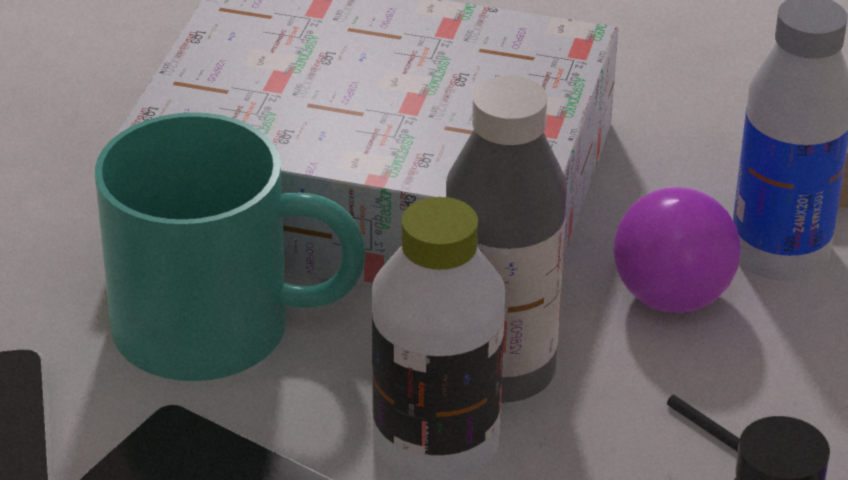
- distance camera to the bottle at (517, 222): 36.2in.
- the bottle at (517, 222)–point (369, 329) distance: 5.0in.
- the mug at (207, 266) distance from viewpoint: 37.4in.
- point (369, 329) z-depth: 40.1in.
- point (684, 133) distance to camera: 44.7in.
